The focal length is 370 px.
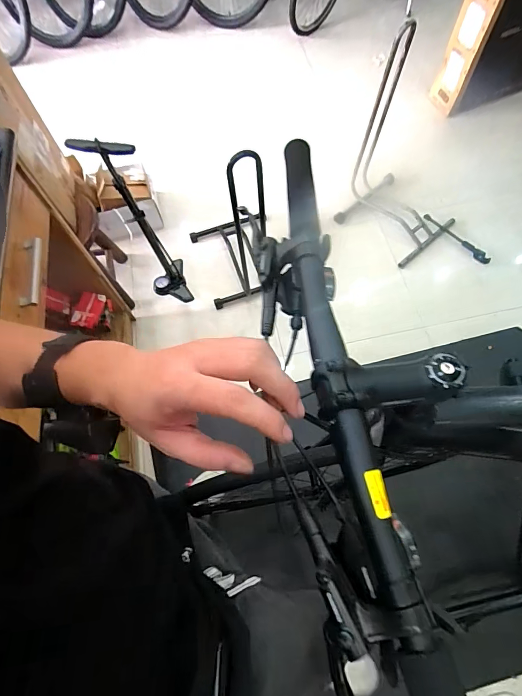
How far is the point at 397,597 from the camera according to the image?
23.4 cm

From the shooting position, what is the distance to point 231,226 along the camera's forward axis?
1809 mm

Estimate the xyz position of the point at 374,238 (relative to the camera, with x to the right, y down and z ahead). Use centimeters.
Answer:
(53.5, -51.7, 175.0)

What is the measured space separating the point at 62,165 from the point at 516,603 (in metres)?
2.05

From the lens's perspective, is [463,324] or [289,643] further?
[463,324]

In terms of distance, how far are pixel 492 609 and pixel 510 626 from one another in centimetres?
20.2

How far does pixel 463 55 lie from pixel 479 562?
2464 mm

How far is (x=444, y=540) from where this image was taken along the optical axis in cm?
129.6

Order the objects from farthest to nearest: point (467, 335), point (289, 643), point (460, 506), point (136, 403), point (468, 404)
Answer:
point (467, 335) → point (460, 506) → point (289, 643) → point (468, 404) → point (136, 403)

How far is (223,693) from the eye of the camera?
323mm

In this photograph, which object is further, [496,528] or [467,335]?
[467,335]

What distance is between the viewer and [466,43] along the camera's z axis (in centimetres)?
194.5

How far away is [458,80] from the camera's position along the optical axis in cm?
220.3

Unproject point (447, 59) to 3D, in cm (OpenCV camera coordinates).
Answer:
(101.5, -157.0, 201.1)

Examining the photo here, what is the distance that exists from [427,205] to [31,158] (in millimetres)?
1782

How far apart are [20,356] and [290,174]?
14.55 inches

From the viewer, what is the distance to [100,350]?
0.30 m

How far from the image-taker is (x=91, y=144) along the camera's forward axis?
1042mm

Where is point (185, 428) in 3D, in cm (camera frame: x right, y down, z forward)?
(-5.2, 5.6, 25.6)

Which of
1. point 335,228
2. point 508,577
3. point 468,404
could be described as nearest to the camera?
point 468,404

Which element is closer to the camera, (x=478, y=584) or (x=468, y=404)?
(x=468, y=404)

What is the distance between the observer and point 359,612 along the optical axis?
9.59 inches

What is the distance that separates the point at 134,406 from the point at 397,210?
1.81 meters
